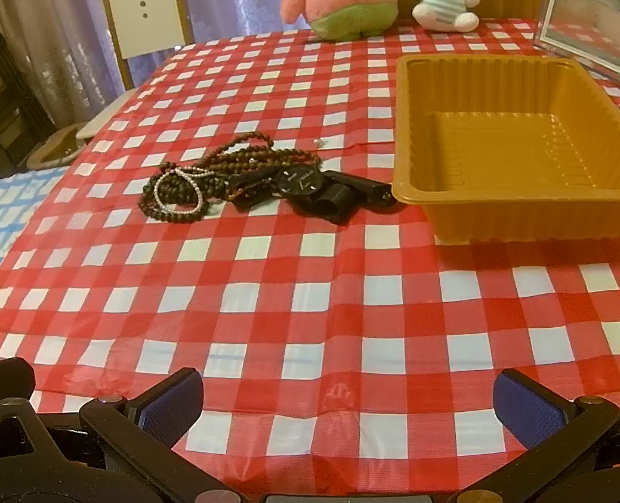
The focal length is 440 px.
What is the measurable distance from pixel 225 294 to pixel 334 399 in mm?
125

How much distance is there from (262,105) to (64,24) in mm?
1700

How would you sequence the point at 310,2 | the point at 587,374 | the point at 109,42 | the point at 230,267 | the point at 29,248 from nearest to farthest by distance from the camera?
the point at 587,374
the point at 230,267
the point at 29,248
the point at 310,2
the point at 109,42

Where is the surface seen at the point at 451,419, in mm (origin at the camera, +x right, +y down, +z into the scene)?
(78, 94, 228)

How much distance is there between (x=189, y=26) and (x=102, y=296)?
4.910 feet

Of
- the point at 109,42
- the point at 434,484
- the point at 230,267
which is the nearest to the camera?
the point at 434,484

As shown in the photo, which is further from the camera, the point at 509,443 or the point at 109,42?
the point at 109,42

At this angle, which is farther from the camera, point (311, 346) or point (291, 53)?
point (291, 53)

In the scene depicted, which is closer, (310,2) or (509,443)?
(509,443)

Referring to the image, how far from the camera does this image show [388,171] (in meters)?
0.406

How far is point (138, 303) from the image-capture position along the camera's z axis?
0.340 meters

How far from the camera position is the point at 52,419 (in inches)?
3.12

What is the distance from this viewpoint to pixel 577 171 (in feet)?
1.181

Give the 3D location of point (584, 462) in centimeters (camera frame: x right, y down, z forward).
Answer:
(4.8, 3.7, 6.1)

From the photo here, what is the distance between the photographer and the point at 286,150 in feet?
1.455

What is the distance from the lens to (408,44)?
650 mm

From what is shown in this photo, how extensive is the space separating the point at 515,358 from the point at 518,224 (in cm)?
10.1

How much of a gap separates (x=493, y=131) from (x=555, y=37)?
0.909 ft

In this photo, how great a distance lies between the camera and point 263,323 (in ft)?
1.004

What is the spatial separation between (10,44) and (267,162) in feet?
7.200

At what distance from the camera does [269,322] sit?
0.306m

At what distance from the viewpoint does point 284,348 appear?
0.288m

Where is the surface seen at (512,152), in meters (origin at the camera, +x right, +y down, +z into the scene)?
(0.197, -0.099, 0.398)
